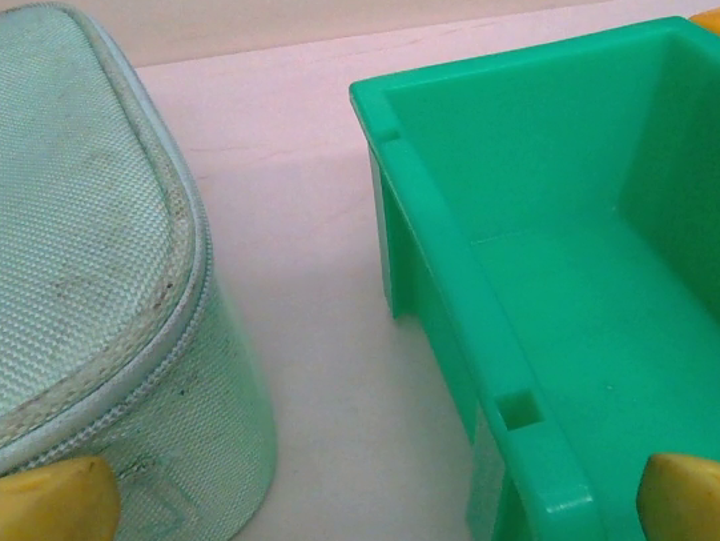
Please determine whether the green open-top plastic bin near (579, 276) is closer to the camera than the mint-green woven fabric pouch near (60, 236). Answer yes or no. Answer: No
Could you estimate how far the surface at (29, 275) is from the camera? No need to be exact. Answer: Around 106 mm.
From the camera, how far is the surface at (360, 241)? No need to be exact. Answer: It's about 233 mm away.
What's the distance from my viewpoint to the surface at (543, 323)? No need to be exact. Answer: Somewhere near 189 mm.
What's the camera depth reading for the surface at (273, 295)? No need to be exact. Answer: Roughly 216 mm.
